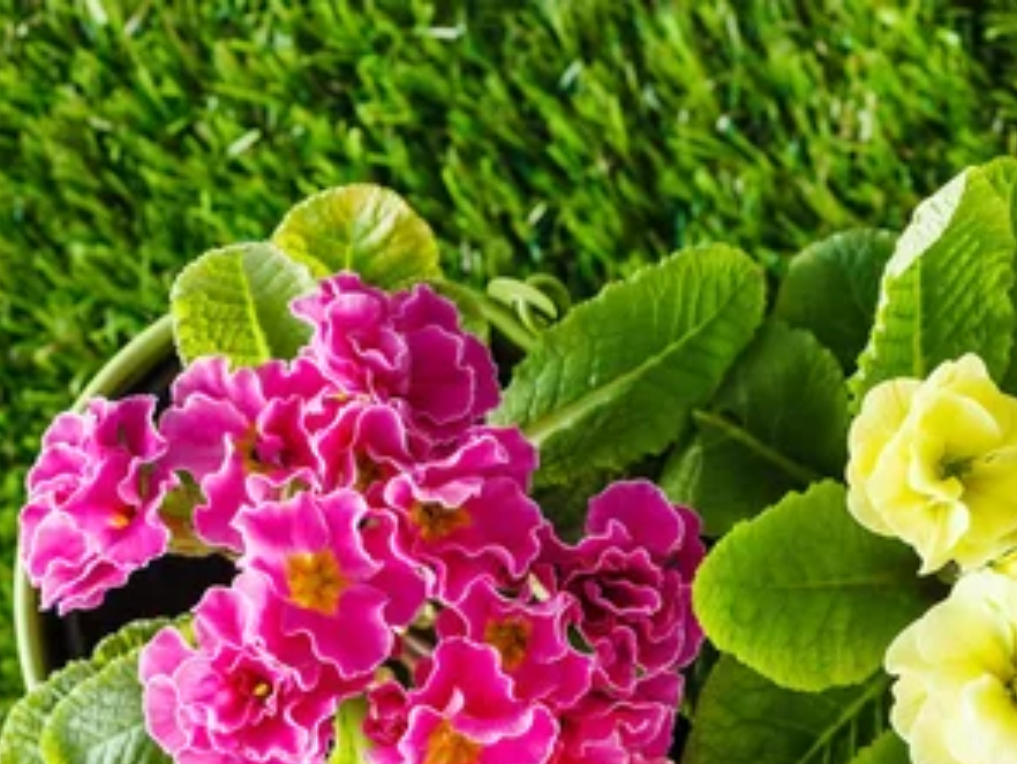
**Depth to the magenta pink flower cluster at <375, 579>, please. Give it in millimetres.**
It's about 511 mm away.

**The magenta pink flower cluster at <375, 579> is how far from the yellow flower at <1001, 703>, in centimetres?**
Around 9.9 cm, point to point.

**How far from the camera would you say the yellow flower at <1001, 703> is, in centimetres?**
It's 48.0 cm away.

